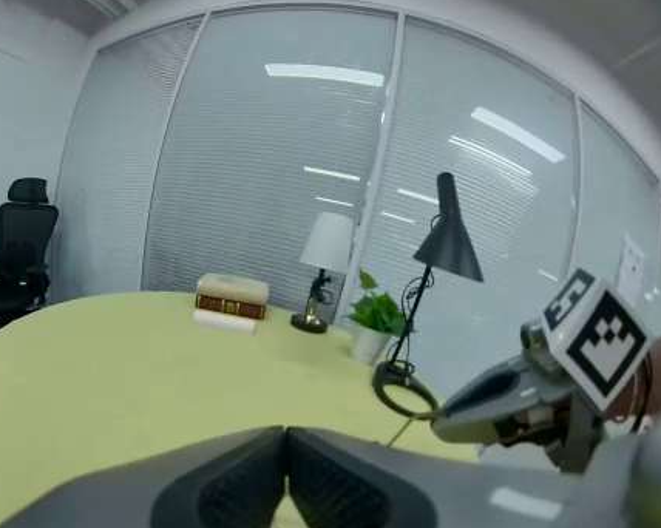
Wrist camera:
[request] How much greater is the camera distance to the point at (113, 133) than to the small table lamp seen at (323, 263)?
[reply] Approximately 356mm.
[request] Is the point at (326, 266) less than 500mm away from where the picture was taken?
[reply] nope
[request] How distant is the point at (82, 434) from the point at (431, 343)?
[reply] My estimate is 1185mm.
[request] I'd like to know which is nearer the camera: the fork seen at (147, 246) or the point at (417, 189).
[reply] I can't tell, because I don't see any fork.
